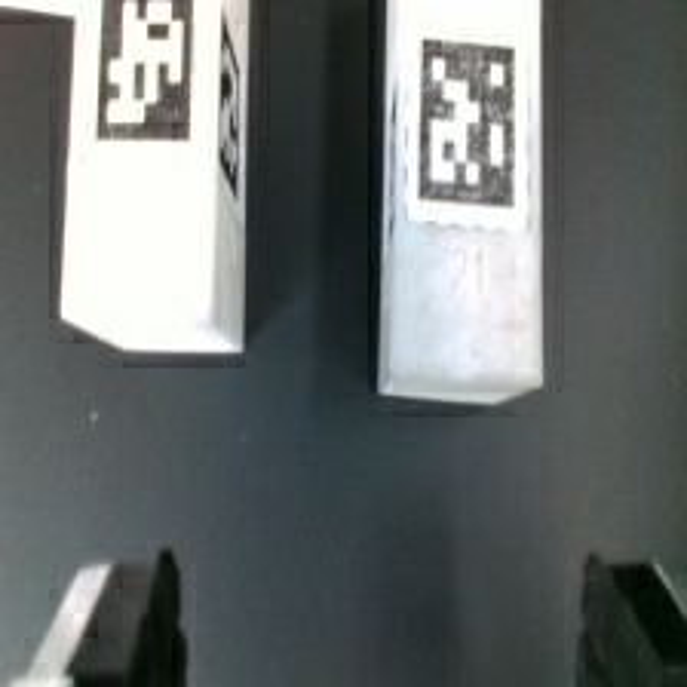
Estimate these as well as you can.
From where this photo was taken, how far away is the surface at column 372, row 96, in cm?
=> 13.3 centimeters
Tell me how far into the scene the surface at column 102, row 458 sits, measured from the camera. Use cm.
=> 12.3 centimeters
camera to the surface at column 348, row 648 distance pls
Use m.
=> 0.121 meters
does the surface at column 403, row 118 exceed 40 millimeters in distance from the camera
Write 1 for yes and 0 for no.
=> 1
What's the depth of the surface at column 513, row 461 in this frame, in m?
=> 0.126 meters
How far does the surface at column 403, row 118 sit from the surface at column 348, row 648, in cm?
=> 7.3 centimeters
